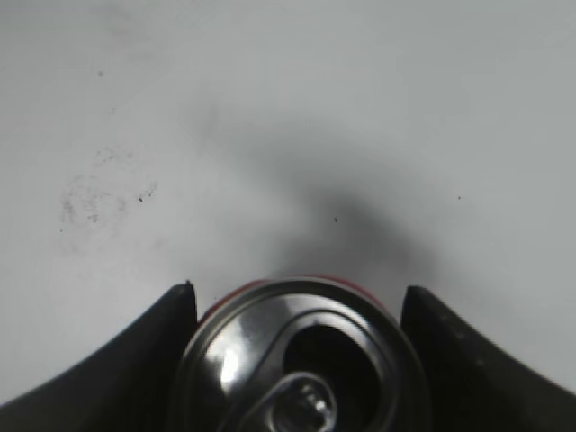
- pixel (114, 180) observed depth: 24.7 centimeters
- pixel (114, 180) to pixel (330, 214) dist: 12.4 centimeters
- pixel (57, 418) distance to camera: 6.3 centimeters
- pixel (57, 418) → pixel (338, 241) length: 20.6 centimeters
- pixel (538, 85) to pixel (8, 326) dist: 34.2 centimeters
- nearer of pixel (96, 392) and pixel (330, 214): pixel (96, 392)
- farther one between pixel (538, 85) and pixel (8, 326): pixel (538, 85)
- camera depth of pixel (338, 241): 25.9 centimeters
